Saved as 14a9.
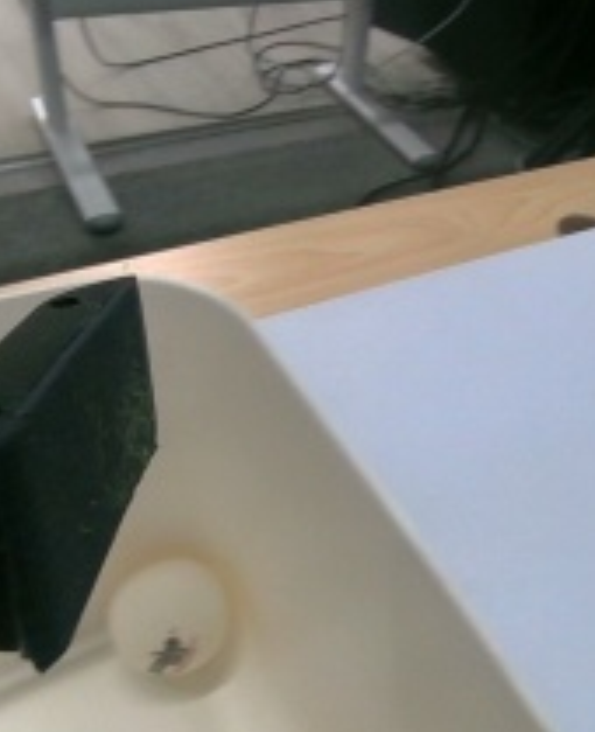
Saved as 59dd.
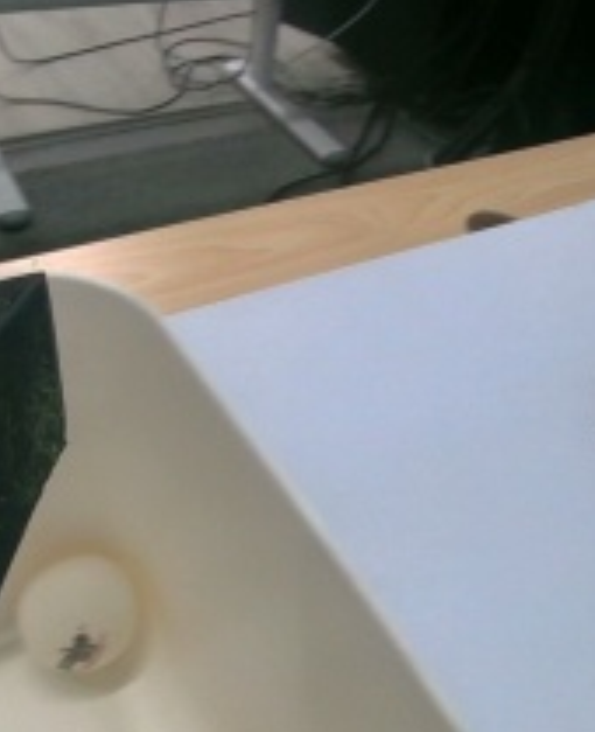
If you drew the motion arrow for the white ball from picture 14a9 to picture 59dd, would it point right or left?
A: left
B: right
A

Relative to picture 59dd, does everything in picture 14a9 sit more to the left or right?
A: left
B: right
B

